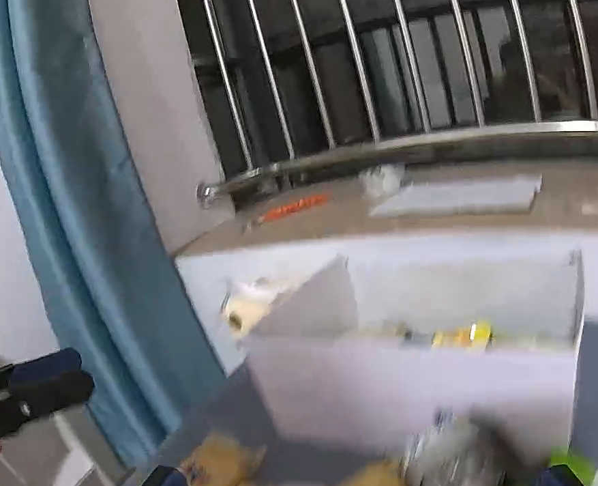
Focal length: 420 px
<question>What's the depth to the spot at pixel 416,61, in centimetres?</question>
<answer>86.8 centimetres</answer>
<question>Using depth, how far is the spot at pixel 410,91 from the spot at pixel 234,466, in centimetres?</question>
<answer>88.9 centimetres</answer>
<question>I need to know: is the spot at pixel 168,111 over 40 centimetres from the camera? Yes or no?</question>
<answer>Yes</answer>
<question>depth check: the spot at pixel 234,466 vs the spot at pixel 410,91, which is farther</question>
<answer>The spot at pixel 410,91</answer>
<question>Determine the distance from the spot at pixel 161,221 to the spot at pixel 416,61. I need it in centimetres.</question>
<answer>66.0 centimetres</answer>
